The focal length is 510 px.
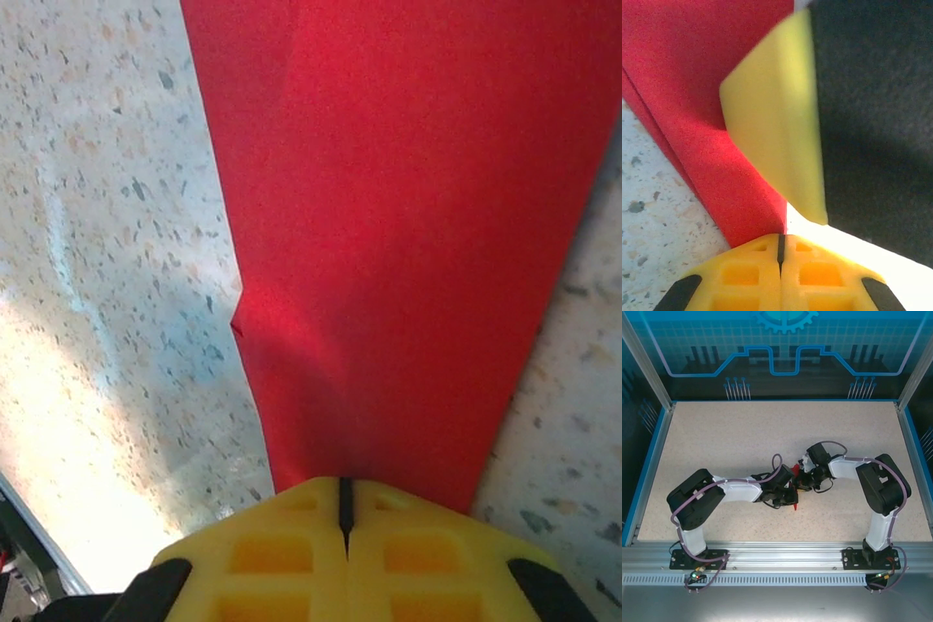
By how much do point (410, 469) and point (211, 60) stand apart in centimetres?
7.3

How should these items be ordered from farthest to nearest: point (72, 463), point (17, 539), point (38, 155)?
point (17, 539) > point (72, 463) > point (38, 155)

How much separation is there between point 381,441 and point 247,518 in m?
0.03

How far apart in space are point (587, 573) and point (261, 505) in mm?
47

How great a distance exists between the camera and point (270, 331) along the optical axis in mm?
94

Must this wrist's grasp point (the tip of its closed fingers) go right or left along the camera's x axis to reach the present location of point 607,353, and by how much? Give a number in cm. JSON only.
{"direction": "right", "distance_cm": 2.6}

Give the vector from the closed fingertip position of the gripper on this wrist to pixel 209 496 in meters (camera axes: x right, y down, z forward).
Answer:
(-0.035, 0.016, 0.048)

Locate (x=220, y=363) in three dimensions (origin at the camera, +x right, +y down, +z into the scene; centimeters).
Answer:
(-1.9, 1.1, 11.2)

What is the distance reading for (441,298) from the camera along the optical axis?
0.219ft

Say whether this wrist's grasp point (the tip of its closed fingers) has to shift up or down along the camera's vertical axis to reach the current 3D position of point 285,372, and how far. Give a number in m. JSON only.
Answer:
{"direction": "up", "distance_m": 0.024}

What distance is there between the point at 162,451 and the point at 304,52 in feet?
0.40

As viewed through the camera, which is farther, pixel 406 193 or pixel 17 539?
pixel 17 539

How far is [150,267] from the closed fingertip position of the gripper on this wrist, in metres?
0.07

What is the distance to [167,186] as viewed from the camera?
0.10 metres

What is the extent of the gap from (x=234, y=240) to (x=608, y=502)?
0.07m

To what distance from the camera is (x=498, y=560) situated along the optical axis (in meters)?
0.06

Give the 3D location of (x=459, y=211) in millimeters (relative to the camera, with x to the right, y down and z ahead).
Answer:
(18, -12, 61)

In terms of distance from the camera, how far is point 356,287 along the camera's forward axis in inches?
3.01

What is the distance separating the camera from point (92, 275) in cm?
14.4

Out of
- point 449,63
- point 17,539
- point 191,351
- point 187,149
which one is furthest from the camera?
point 17,539

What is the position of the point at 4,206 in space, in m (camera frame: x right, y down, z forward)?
(-0.102, -0.035, 0.175)

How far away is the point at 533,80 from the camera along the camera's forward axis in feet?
0.17

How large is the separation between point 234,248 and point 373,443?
4.3 cm

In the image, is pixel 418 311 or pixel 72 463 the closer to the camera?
pixel 418 311

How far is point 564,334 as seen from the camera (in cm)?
5.7

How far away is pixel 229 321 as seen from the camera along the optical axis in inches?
4.09

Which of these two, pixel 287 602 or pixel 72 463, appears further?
pixel 72 463
